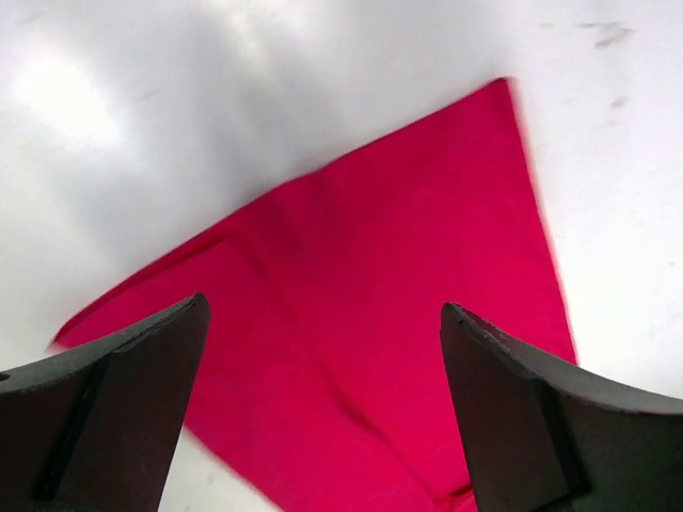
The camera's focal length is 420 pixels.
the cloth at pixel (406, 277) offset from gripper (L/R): right by 5 cm
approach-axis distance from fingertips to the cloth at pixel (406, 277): 11 cm
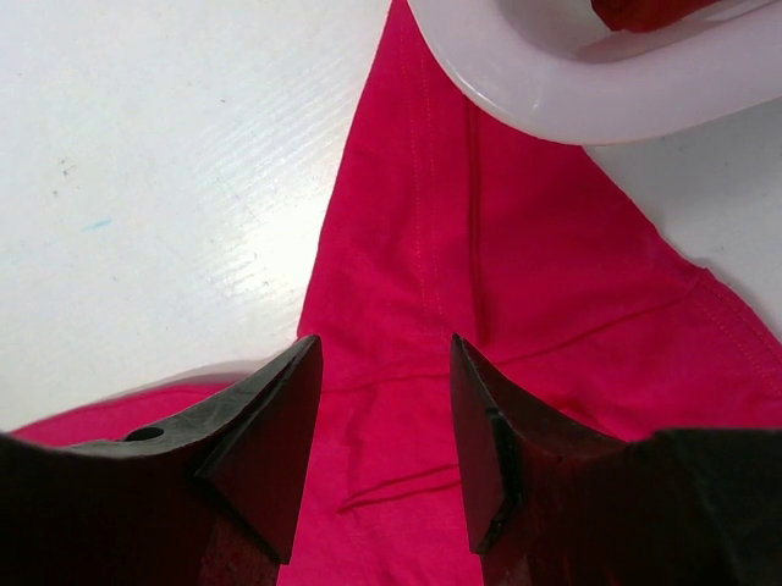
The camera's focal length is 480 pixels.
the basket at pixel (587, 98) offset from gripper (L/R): right by 4 cm
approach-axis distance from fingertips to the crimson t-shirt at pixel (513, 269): 5 cm
